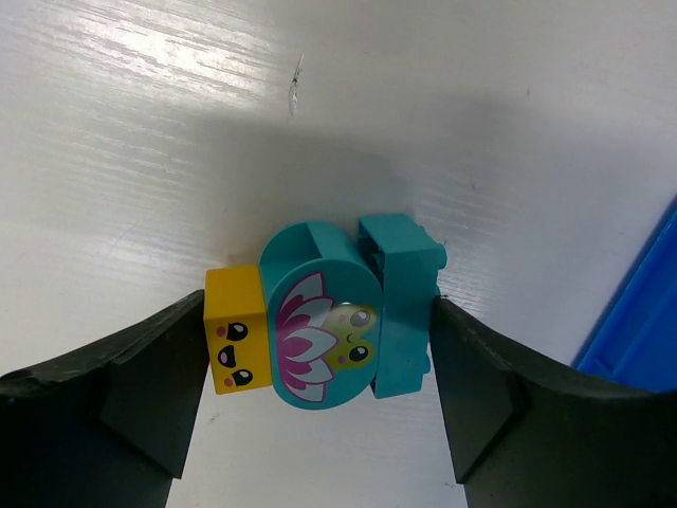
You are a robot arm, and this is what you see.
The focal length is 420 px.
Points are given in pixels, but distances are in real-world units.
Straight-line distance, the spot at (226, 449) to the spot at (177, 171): 14.6 cm.
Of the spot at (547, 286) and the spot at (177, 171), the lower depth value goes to the spot at (177, 171).
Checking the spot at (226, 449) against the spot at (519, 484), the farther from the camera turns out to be the spot at (226, 449).
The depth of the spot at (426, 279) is 13.9 cm.
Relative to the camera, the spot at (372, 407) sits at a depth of 20.7 cm.
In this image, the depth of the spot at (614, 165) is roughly 15.7 cm.
